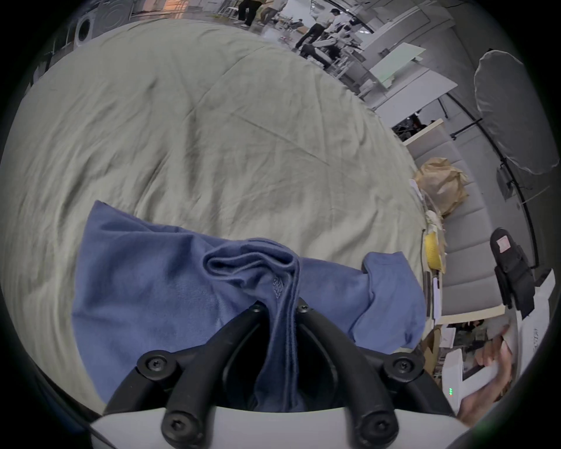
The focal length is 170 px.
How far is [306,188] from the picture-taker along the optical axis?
0.19m

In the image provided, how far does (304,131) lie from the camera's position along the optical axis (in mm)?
234

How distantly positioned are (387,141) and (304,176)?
0.64 meters

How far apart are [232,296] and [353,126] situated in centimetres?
47.8

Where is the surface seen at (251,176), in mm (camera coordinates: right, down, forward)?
(-29, -48, 158)

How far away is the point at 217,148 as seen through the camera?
14.7cm

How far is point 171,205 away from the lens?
0.365ft

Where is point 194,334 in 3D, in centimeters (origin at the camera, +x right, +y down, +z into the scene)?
(-6.1, 7.6, 9.0)

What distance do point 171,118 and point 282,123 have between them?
0.15 meters

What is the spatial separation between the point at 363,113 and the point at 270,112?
541 millimetres

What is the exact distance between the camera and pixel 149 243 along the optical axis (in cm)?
9.2

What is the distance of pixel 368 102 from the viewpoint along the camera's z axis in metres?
2.69

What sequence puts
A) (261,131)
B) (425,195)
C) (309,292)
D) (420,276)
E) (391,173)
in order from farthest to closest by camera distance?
1. (425,195)
2. (391,173)
3. (420,276)
4. (261,131)
5. (309,292)

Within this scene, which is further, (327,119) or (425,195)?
(425,195)

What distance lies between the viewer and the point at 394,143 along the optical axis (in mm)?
647

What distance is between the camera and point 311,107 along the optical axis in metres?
0.28

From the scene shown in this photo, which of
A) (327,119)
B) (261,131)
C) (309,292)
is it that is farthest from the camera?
(327,119)

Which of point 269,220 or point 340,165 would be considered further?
point 340,165

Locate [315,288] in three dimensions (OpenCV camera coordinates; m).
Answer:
(0.034, 0.062, 0.153)

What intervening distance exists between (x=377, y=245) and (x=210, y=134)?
0.948 ft

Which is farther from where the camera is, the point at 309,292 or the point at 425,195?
the point at 425,195

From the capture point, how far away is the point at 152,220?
3.97 inches

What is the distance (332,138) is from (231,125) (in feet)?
0.64
